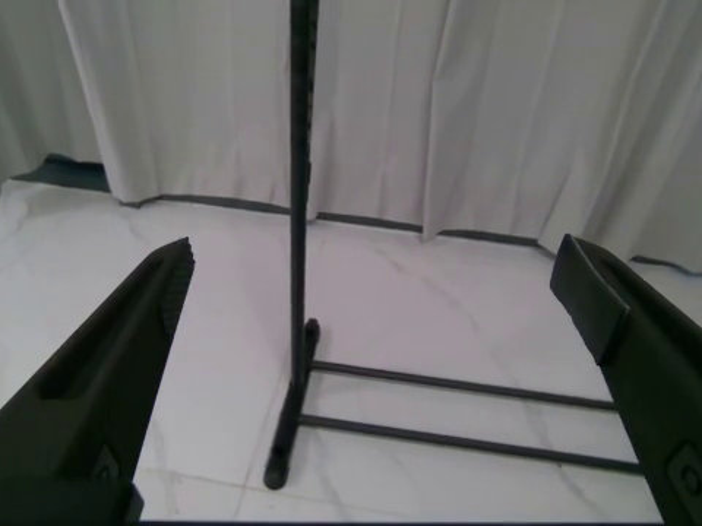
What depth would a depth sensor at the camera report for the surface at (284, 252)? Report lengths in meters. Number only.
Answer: 1.38
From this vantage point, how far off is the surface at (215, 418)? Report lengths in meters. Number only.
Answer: 0.92
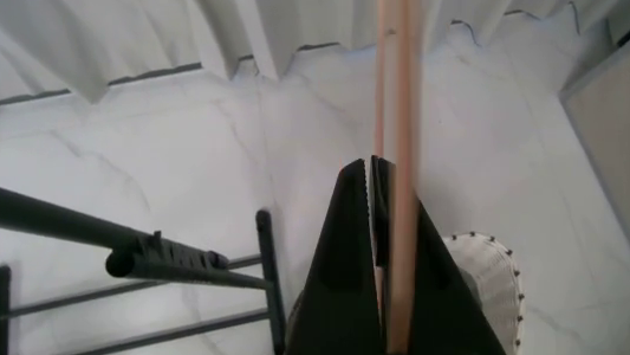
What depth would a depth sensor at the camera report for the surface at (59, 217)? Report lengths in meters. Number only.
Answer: 0.26
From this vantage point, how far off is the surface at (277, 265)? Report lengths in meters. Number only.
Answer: 1.04
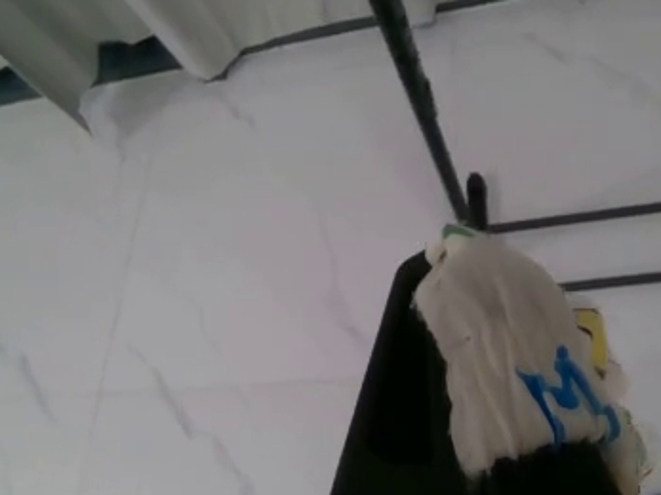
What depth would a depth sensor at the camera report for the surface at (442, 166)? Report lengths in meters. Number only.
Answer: 0.90
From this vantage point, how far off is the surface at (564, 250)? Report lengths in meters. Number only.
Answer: 1.16
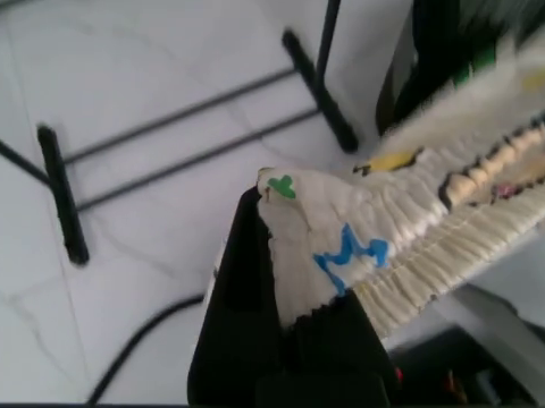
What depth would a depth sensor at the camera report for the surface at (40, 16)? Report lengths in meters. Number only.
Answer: 1.08
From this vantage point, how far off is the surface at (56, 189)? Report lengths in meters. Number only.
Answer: 0.85
